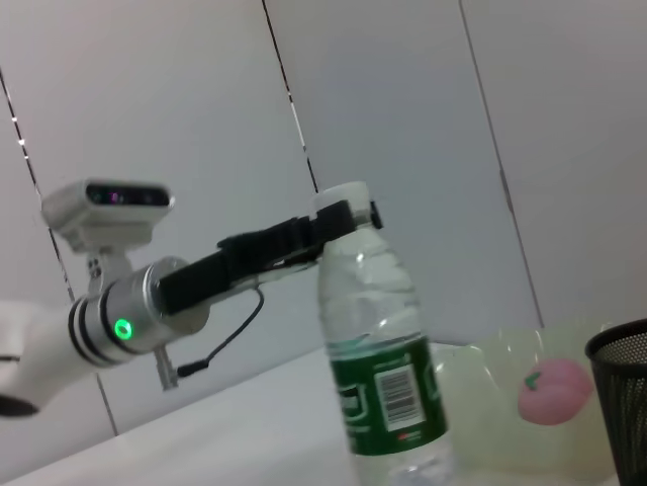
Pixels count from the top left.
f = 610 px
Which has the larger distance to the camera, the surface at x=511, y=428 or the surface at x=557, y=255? the surface at x=557, y=255
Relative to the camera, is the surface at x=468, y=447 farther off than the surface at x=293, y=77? nope
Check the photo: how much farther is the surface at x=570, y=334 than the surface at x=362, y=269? 21.2 cm
